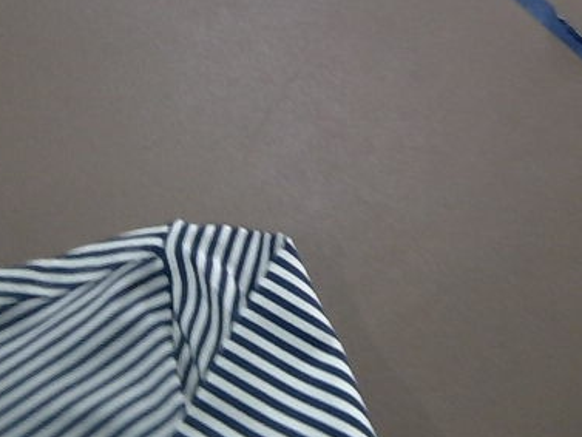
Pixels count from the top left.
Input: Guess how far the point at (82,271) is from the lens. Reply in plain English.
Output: It's about 28.2 centimetres away.
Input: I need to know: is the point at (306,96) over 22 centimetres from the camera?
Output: Yes.
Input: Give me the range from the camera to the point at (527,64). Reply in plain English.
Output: Its depth is about 29.4 centimetres.
